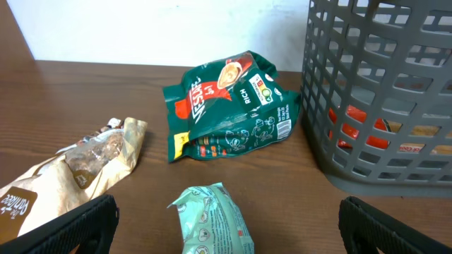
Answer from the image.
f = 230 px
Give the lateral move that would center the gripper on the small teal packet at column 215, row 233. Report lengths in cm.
1.0 cm left
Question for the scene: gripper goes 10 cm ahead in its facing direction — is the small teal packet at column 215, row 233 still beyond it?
No
